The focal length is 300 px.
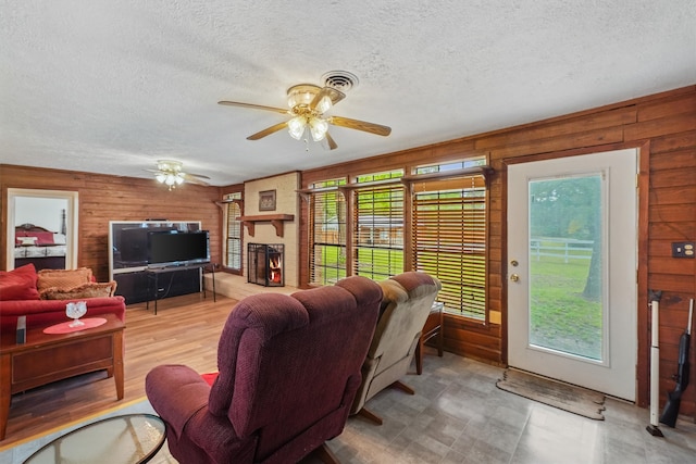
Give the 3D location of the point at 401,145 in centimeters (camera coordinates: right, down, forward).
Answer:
(65, -104, 365)

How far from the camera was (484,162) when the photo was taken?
320cm

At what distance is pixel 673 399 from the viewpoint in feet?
6.78

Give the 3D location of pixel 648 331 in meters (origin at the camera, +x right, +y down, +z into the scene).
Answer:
(2.26, 0.75, 2.29)

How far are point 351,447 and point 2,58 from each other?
3127mm

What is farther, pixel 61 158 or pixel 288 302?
pixel 61 158

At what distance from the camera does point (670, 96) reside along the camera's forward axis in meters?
2.22

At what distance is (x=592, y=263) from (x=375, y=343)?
203cm

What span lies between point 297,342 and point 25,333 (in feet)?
8.30

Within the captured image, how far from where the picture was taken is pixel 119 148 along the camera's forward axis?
3789 mm

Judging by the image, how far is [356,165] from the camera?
175 inches

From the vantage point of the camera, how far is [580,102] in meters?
2.41

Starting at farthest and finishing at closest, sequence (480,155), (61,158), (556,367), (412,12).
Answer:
(61,158)
(480,155)
(556,367)
(412,12)

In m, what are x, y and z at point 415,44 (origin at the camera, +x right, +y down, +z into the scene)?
(0.37, -1.02, 1.65)

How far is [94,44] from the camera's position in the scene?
5.43 feet

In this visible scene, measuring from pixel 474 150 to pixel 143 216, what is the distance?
6071 millimetres

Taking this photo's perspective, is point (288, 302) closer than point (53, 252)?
Yes

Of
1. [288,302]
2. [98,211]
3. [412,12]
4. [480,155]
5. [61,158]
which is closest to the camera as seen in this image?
[288,302]

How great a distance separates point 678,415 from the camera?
83.9 inches

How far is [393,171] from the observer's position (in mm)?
4016

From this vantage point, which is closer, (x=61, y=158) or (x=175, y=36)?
(x=175, y=36)

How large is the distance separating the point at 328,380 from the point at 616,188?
8.67 ft

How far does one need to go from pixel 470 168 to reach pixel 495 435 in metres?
2.28
